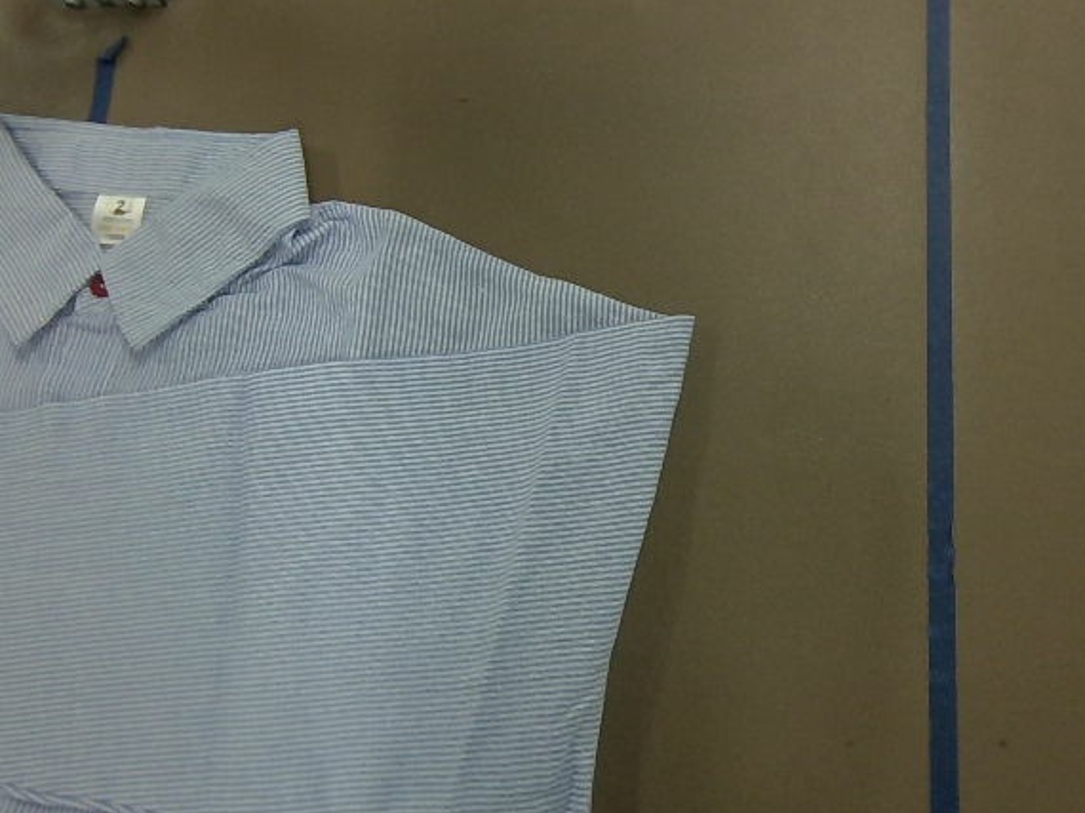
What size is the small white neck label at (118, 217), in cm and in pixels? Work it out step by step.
Physical size: about 2.3 cm
Edge pixels: (117, 245), (119, 197)
Size in pixels = sqrt((119 - 117)^2 + (245 - 197)^2) = 48 px
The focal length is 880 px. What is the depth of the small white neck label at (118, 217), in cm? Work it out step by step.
Depth = focal length * physical size / size in pixels = 880 * 2.3 / 48 = 42.2 cm
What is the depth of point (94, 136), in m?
0.429
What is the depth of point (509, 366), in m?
0.376
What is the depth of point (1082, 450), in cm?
34.2
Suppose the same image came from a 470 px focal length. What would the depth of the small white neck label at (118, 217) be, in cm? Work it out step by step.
Depth = focal length * physical size / size in pixels = 470 * 2.3 / 48 = 22.5 cm
